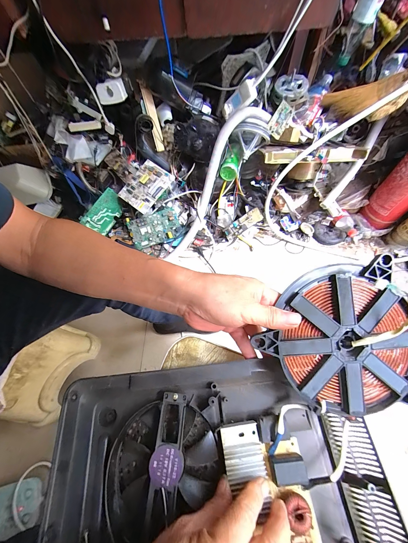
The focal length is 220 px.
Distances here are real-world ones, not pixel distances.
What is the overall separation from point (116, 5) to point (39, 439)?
1.233 m

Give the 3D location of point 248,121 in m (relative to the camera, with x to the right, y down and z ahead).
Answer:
(0.151, -0.511, 0.732)

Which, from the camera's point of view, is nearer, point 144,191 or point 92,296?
point 92,296

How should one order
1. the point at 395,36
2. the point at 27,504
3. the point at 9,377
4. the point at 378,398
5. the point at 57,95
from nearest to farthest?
the point at 378,398 < the point at 9,377 < the point at 27,504 < the point at 395,36 < the point at 57,95

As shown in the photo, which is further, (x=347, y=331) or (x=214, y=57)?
(x=214, y=57)

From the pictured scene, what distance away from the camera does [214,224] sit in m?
0.970

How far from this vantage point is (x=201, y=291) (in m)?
0.226

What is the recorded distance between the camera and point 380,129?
77.0 cm

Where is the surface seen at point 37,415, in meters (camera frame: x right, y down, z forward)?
(-0.489, 0.426, 0.633)

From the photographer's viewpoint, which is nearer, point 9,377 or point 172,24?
point 9,377

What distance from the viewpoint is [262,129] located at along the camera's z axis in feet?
2.478

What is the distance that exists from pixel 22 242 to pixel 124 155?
2.506 ft

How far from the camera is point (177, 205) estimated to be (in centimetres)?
94.4

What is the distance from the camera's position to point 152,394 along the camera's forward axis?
0.283 meters

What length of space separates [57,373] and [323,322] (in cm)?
72.9

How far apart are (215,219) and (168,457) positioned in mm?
876

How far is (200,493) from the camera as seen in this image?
0.234 m

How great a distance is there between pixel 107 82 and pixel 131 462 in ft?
3.142

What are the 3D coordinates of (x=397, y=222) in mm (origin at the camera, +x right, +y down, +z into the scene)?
(777, -198, 866)

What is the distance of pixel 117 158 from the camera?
0.861m

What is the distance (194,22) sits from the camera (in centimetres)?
55.8

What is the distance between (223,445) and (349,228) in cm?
95.5

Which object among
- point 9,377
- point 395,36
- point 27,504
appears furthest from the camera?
point 395,36
